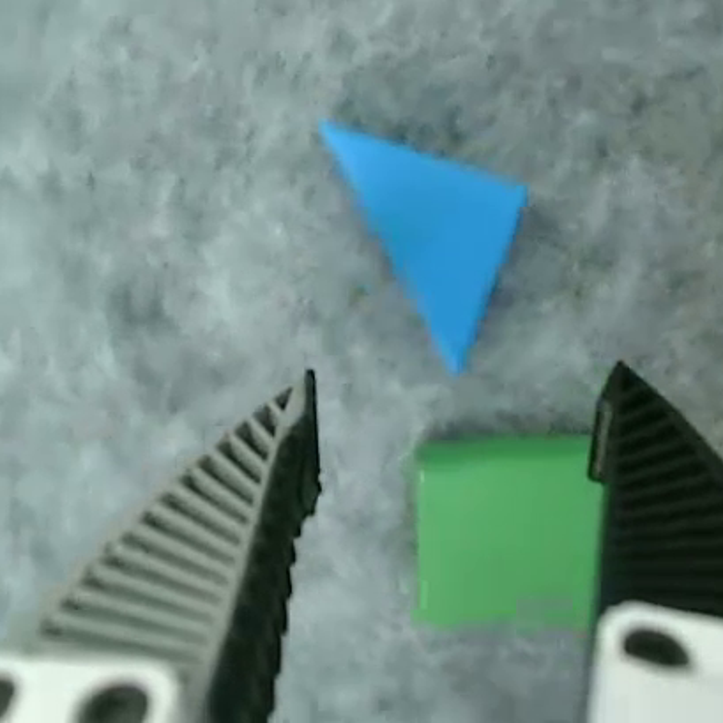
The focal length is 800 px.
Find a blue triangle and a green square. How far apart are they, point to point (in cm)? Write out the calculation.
Blue triangle: pixel (432, 225), depth ≈ 12.2 cm
Green square: pixel (506, 525), depth ≈ 14.0 cm
Offset in the image plane ≈ 5.2 cm
Depth offset = 14.0 − 12.2 = 1.8 cm
Distance = √(offset in the image plane² + depth offset²) = √(5.2² + 1.8²) = 5.5 cm
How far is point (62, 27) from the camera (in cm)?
13.0
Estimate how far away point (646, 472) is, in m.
0.10
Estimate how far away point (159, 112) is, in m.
0.13
